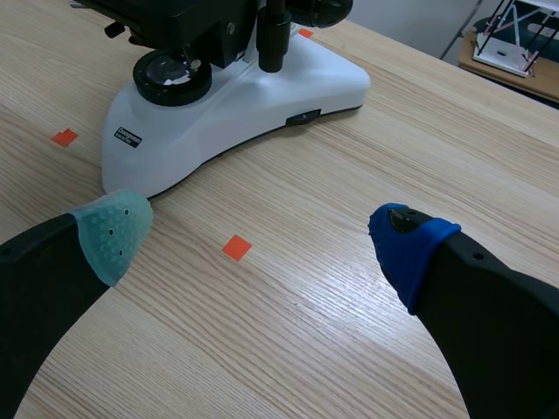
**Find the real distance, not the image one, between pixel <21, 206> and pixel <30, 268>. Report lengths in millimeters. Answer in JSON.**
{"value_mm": 283}

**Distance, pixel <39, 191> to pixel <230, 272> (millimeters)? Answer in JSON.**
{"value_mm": 194}

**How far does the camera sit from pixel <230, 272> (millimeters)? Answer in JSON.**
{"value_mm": 292}

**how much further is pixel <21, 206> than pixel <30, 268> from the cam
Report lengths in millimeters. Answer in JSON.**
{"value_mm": 225}

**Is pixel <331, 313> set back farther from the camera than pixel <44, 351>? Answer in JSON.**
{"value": true}

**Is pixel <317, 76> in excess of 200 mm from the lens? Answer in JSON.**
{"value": true}

